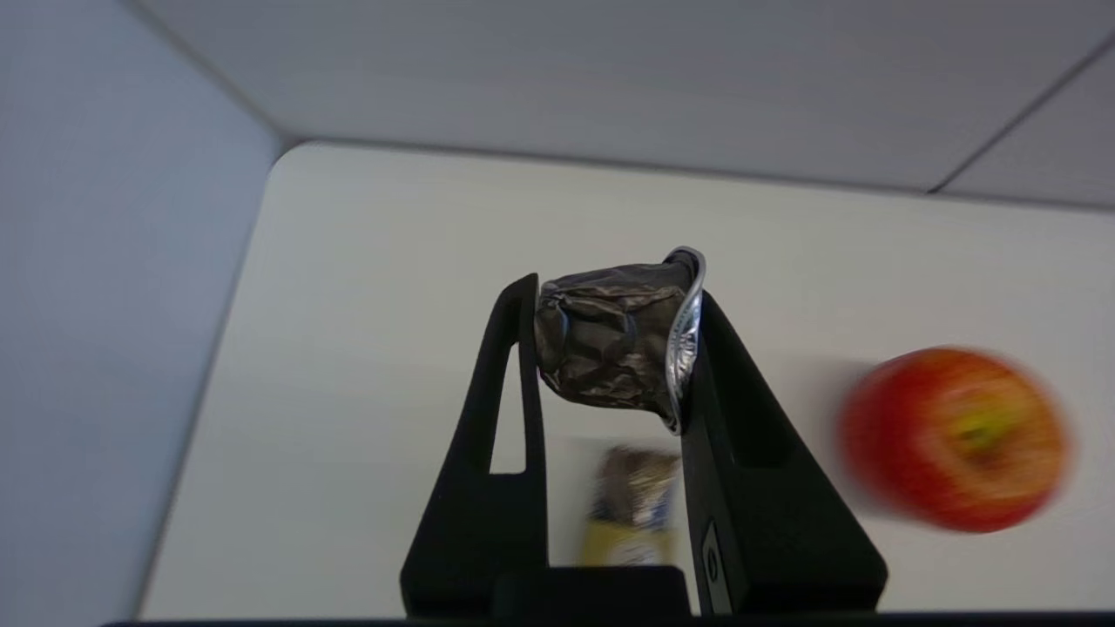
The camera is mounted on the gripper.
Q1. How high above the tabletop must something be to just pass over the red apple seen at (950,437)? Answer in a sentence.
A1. It reaches 7.4 centimeters.

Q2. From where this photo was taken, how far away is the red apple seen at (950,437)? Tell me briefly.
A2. 21.8 centimeters or so.

